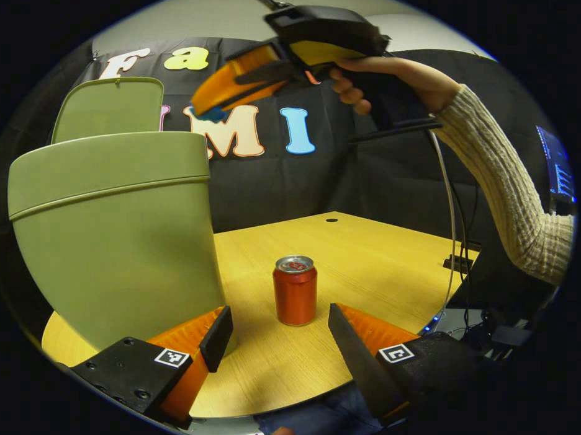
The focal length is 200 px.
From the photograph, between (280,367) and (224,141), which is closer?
(280,367)

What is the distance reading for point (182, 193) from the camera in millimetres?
128

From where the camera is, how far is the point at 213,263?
162mm

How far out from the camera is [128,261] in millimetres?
103

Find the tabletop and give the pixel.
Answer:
(378, 261)

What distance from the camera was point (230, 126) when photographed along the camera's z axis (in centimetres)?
72.6

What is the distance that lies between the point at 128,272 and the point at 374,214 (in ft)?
3.262

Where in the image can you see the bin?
(118, 230)

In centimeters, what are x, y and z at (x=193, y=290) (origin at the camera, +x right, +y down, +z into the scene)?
(-8.3, 7.3, 14.4)

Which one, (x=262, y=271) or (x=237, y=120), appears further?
(x=237, y=120)

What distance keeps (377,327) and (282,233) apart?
61.0 cm

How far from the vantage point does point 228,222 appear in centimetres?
78.5

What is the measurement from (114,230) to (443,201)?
1.061 meters

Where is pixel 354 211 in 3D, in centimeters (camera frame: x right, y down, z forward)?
(33.8, -3.6, 100.0)

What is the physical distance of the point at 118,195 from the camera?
0.092 meters

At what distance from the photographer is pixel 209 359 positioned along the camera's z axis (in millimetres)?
72

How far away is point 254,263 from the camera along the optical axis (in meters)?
0.472

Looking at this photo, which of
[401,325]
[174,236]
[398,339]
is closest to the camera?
[398,339]

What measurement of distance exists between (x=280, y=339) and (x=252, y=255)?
324 mm
